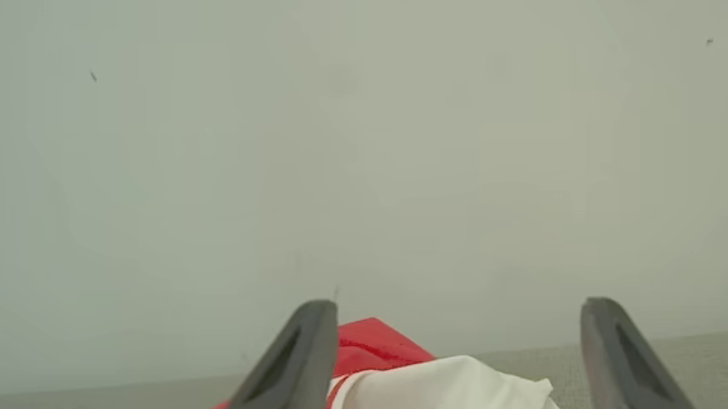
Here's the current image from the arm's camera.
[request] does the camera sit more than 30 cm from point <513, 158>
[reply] yes
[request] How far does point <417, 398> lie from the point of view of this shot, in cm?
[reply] 22.6 cm
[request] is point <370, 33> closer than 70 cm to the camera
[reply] yes
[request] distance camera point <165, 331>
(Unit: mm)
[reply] 688 mm
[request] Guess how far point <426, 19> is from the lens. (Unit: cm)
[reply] 54.2 cm
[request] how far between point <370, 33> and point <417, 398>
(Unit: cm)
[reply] 39.7 cm
